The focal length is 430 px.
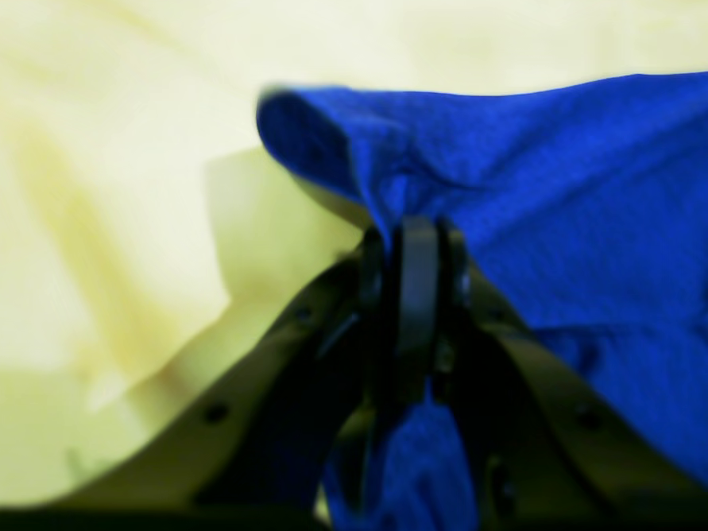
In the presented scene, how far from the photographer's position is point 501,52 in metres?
0.184

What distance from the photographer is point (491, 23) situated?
0.601 ft

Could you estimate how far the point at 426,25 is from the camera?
17.3 centimetres

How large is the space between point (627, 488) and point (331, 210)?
0.126m

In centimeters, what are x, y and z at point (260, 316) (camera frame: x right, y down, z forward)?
(-3.1, 1.7, 15.0)

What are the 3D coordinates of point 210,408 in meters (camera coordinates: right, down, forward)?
(-0.021, 0.021, 0.067)

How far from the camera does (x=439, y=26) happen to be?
0.573ft

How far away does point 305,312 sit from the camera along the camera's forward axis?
9.0 cm

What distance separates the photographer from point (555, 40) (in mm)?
195

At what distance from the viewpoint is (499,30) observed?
0.605 ft

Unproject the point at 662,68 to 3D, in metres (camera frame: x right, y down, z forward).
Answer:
(0.172, -0.110, 0.221)

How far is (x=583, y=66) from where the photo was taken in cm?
20.1

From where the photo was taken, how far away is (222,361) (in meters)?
0.145
